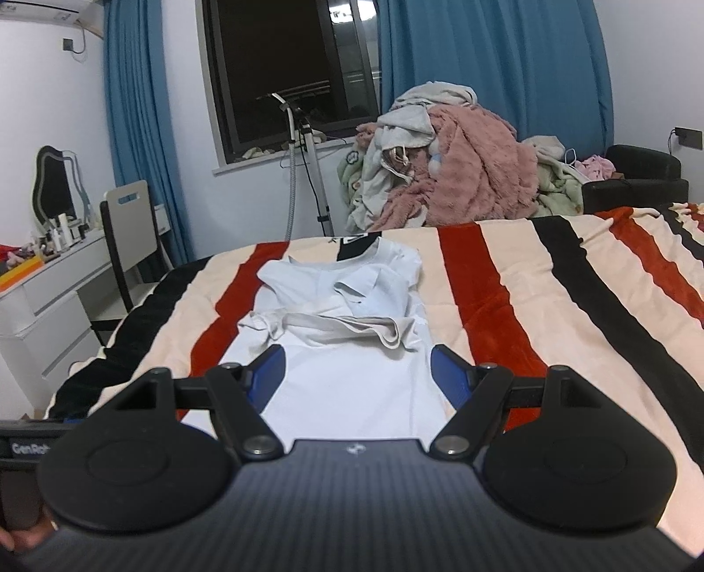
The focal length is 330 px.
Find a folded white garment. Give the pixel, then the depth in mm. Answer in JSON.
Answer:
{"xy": [352, 383], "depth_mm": 325}

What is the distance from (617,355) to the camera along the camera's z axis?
0.971 feet

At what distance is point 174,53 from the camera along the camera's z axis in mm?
1425

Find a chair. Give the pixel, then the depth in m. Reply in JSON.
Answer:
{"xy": [128, 247], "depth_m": 1.148}

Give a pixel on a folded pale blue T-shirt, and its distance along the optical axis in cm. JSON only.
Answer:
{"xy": [352, 282], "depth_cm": 47.9}

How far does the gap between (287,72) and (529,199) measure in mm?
1468

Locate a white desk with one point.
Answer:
(49, 299)

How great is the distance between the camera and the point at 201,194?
1.79 metres

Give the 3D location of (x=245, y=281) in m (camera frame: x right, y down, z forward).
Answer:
(-0.213, 0.014, 0.596)

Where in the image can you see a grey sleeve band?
(348, 328)

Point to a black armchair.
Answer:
[634, 181]

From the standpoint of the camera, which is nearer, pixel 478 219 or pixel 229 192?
pixel 478 219

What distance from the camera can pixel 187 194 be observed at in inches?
70.29

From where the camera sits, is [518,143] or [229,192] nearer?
[518,143]

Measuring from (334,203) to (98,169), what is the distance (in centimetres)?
148.1

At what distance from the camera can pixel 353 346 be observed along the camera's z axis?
0.38 metres

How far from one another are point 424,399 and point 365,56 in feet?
6.12

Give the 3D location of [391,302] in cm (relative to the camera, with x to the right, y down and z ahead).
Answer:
(4.1, 3.5, 40.5)

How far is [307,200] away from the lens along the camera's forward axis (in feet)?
5.39

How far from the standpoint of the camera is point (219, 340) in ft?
1.42

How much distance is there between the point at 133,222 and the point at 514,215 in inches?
62.05

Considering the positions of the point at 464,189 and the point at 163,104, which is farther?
the point at 163,104

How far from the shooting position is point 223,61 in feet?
5.07
